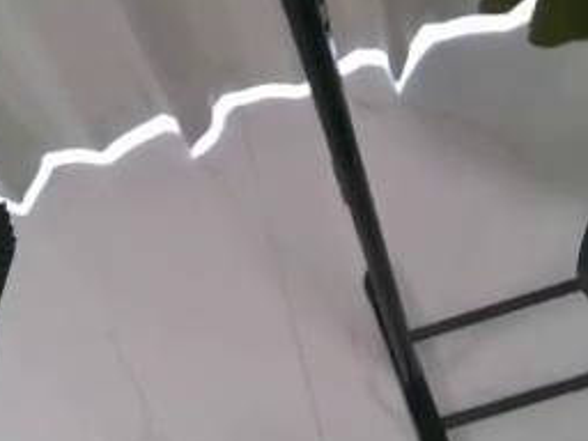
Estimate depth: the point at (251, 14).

about 1.37 m

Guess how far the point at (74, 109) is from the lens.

about 1.43 m

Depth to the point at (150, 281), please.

about 1.31 m

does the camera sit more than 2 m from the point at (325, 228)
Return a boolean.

false

